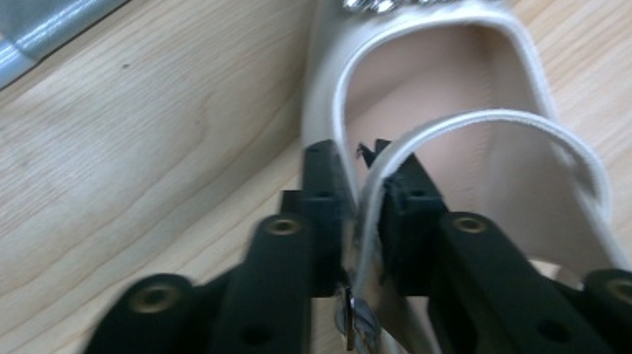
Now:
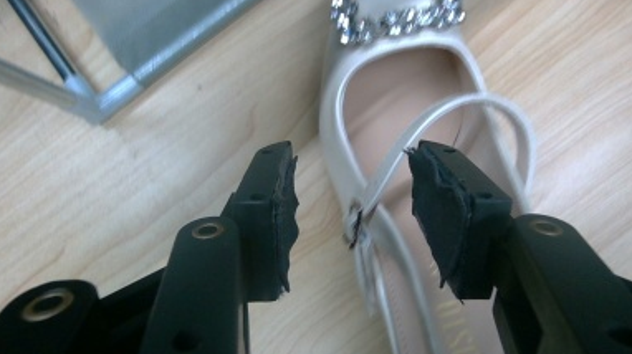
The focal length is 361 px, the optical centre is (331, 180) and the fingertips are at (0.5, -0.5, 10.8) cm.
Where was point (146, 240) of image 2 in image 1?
[45, 288]
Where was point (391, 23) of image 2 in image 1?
out of view
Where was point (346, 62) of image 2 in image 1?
[351, 38]
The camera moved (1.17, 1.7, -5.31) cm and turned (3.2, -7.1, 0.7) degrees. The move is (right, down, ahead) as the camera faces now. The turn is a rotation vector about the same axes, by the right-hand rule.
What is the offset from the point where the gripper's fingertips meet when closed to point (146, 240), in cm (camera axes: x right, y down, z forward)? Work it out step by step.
Same point in image 1: (45, 288)
Lens distortion: small
With the camera's turn undone = (45, 288) rotated by (-3.2, 7.1, -0.7) degrees = (109, 303)
Parallax in y = 303 - 240 = 63 px
Pixels from centre = 303 - 180 = 123 px
Depth = (focal length * move down - pixels from centre * move ahead) / parallax = (361 * 1.7 - 123 * (-5.31)) / 63 = (613.7 - (-653.13)) / 63 = 1266.83 / 63 = 20.1 cm
Right of the camera = (x - centre x) * depth / focal length = (146 - 331) * 20.1 / 361 = -10.3 cm
Down from the camera = (y - centre y) * depth / focal length = (240 - 180) * 20.1 / 361 = 3.3 cm
Offset = (right, down, depth) - fingertips = (-10.3, 3.3, 20.1) - (0.5, -0.5, 10.8) = (-10.8, 3.8, 9.3) cm
Between the fingers? no
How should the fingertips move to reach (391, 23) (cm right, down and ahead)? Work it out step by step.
Same point in image 1: out of view, so can't triangulate
Depth by eye: about 15.5 cm
Right of the camera = (x - centre x) * depth / focal length = (391 - 331) * 15.5 / 361 = 2.6 cm
Down from the camera = (y - centre y) * depth / focal length = (23 - 180) * 15.5 / 361 = -6.7 cm
Offset = (right, down, depth) - fingertips = (2.6, -6.7, 15.5) - (0.5, -0.5, 10.8) = (2.1, -6.2, 4.7) cm
Between the fingers? no
